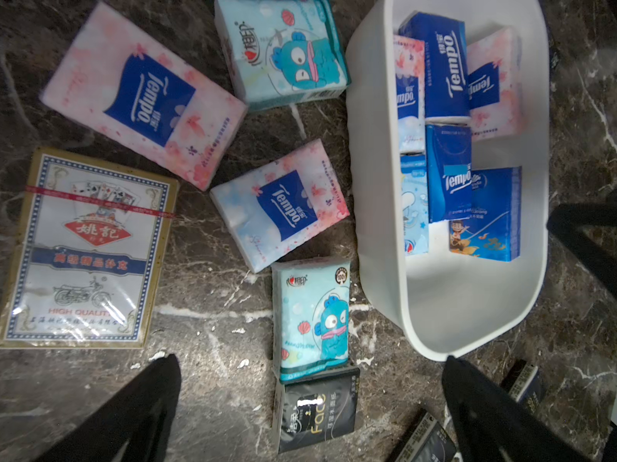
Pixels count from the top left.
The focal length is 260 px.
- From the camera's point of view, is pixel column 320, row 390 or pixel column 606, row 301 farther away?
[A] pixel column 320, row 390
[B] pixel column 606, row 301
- B
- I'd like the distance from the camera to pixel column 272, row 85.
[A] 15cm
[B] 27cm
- A
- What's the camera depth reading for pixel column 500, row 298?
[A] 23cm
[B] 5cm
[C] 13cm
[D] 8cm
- A
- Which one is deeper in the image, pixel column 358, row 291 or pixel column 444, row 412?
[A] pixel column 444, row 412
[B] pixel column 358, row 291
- A
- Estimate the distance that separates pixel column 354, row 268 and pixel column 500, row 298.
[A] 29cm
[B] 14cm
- B
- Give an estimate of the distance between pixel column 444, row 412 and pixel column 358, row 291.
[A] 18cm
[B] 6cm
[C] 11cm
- A
